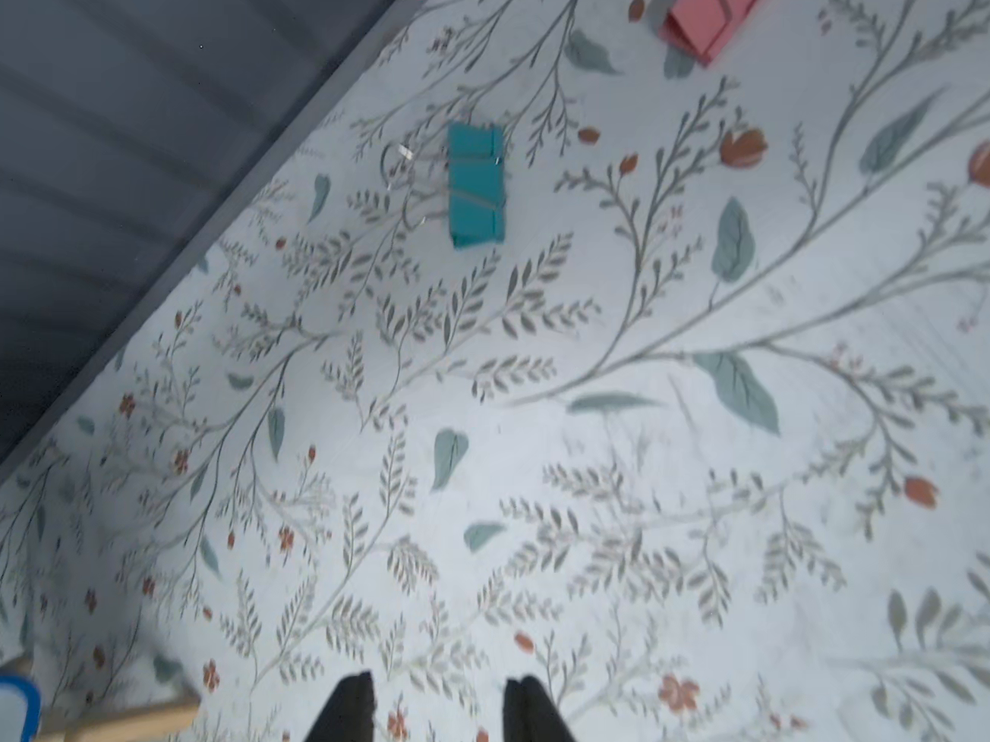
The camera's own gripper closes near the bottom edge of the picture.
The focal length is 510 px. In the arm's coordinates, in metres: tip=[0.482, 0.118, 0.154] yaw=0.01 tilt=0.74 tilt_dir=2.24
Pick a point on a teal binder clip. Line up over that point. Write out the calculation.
Teal binder clip: pixel (473, 157)
Spot straight below the gripper: (606, 573)
Error right in the picture ≈ -0.051 m
Error up in the picture ≈ 0.176 m
Picture right, in the arm's axes = (cos(yaw), sin(yaw)) = (cos(0.01), sin(0.01)) = (1.000, 0.010)
Picture up, in the arm's axes = (-sin(yaw), cos(yaw)) = (-0.010, 1.000)
Move = error right × picture right + error up × picture up = -0.051 × (1.000, 0.010) + 0.176 × (-0.010, 1.000) = (-0.053, 0.175) m
Target = tip + move = (0.482, 0.118) + (-0.053, 0.175) = (0.429, 0.293) m
Length of the move = √((-0.053)² + 0.175²) = 0.183 m
Already lined up (within 0.02 m)? 0.183 ≥ 0.02, so no
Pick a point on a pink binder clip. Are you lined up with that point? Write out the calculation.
Pink binder clip: pixel (716, 1)
Spot straight below the gripper: (606, 573)
Error right in the picture ≈ 0.050 m
Error up in the picture ≈ 0.207 m
Picture right, in the arm's axes = (cos(yaw), sin(yaw)) = (cos(0.01), sin(0.01)) = (1.000, 0.010)
Picture up, in the arm's axes = (-sin(yaw), cos(yaw)) = (-0.010, 1.000)
Move = error right × picture right + error up × picture up = 0.050 × (1.000, 0.010) + 0.207 × (-0.010, 1.000) = (0.048, 0.207) m
Target = tip + move = (0.482, 0.118) + (0.048, 0.207) = (0.530, 0.325) m
Length of the move = √(0.048² + 0.207²) = 0.212 m
Lined up (within 0.02 m)? 0.212 ≥ 0.02, so no
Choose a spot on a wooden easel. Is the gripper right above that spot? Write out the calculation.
Wooden easel: pixel (98, 735)
Spot straight below the gripper: (606, 573)
Error right in the picture ≈ -0.274 m
Error up in the picture ≈ -0.102 m
Picture right, in the arm's axes = (cos(yaw), sin(yaw)) = (cos(0.01), sin(0.01)) = (1.000, 0.010)
Picture up, in the arm's axes = (-sin(yaw), cos(yaw)) = (-0.010, 1.000)
Move = error right × picture right + error up × picture up = -0.274 × (1.000, 0.010) + (-0.102) × (-0.010, 1.000) = (-0.273, -0.105) m
Target = tip + move = (0.482, 0.118) + (-0.273, -0.105) = (0.209, 0.013) m
Length of the move = √((-0.273)² + (-0.105)²) = 0.292 m
Lined up (within 0.02 m)? 0.292 ≥ 0.02, so no
